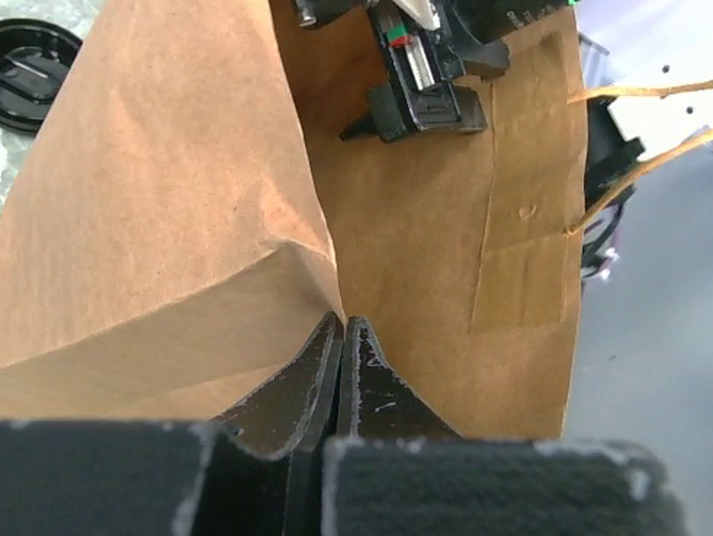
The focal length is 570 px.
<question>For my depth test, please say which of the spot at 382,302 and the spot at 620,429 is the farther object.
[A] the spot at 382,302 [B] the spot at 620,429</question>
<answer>B</answer>
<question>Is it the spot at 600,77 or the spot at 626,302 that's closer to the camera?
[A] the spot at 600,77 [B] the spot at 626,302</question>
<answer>B</answer>
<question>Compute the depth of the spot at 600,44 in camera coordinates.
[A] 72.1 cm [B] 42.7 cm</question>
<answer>A</answer>
